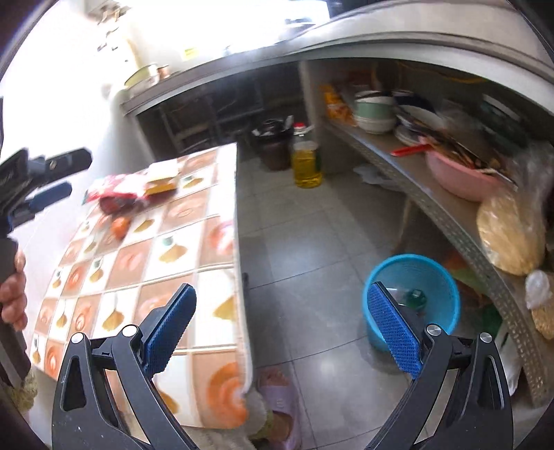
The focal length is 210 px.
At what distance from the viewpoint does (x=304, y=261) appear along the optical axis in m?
0.798

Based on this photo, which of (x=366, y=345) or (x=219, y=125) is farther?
(x=219, y=125)

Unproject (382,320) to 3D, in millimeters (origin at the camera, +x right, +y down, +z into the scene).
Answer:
(47, 43, 87)

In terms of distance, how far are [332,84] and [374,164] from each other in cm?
48.9

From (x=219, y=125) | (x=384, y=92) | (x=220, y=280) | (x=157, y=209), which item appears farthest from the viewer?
(x=219, y=125)

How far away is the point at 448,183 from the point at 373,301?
18.20 inches

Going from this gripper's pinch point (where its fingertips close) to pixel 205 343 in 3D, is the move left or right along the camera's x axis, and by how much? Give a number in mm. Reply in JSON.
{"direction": "left", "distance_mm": 76}

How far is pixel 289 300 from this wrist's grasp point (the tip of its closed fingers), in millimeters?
603

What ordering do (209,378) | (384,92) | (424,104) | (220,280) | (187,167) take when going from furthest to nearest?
(424,104) → (384,92) → (187,167) → (220,280) → (209,378)

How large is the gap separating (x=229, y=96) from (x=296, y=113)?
1.595 feet

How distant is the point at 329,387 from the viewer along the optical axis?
47.2 centimetres

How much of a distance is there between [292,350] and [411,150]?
2.050ft

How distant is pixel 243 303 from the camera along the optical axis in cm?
20.8

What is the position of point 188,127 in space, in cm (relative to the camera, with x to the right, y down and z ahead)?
(-73.0, -78.0, 139.5)

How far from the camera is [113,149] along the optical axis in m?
0.733

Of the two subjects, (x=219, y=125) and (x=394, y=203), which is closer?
(x=394, y=203)

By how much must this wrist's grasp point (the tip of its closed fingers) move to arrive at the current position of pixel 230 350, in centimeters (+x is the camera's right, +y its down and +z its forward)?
(-4.9, 7.4, 3.8)

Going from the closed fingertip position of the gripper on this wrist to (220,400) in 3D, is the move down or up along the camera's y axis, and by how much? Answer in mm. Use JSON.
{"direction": "down", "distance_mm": 112}

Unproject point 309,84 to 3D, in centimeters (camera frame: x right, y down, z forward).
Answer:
(11.7, -65.9, 81.0)

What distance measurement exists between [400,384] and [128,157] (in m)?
1.494

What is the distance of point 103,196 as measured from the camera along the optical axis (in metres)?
0.337

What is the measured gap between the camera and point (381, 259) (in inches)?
28.78

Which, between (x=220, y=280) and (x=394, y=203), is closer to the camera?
(x=220, y=280)

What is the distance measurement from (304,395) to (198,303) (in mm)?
490

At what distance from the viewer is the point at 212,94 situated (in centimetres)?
115.6

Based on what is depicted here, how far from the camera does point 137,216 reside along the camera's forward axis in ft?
1.257

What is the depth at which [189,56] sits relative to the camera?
1089 millimetres
